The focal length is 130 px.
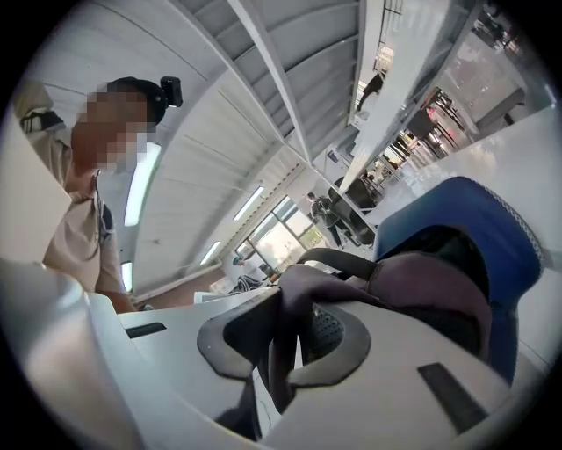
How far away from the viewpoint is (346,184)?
2.786ft

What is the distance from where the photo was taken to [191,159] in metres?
1.671

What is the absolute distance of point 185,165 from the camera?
166.4 centimetres

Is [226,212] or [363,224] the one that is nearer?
[363,224]

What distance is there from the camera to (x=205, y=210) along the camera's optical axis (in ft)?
9.504

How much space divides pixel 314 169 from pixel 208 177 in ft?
6.704

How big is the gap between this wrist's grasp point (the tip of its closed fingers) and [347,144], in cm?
98.8

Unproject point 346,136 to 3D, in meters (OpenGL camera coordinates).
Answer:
(0.403, 0.600, -0.764)

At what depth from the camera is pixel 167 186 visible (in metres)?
1.653

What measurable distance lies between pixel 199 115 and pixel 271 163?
228.4 centimetres

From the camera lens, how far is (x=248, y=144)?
228.6 cm

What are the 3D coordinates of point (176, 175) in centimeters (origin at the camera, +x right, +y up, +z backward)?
(-173.1, 77.2, -164.8)

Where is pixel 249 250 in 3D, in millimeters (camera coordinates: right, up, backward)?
(-1606, -1129, -5555)

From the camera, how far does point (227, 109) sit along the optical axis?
4.708 feet

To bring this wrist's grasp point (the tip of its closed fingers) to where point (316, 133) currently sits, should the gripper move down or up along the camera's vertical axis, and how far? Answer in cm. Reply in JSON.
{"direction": "up", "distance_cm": 73.4}

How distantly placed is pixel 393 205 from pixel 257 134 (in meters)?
2.494

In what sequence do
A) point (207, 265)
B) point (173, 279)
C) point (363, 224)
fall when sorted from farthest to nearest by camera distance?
point (207, 265)
point (173, 279)
point (363, 224)

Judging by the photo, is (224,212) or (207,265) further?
(207,265)

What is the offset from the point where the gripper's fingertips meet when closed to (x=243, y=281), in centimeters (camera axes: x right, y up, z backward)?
(-77.8, -97.7, -212.9)

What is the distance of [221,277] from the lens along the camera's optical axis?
532.7 cm

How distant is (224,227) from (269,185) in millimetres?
2056

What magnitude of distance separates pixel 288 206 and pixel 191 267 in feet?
14.083

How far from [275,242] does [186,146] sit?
4.347 meters

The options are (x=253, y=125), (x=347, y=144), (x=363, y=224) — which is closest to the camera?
(x=347, y=144)

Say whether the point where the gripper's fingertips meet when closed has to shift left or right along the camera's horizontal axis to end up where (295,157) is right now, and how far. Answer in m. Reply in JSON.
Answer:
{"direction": "right", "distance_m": 0.275}

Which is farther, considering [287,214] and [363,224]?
[287,214]

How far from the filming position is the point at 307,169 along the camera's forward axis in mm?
4461
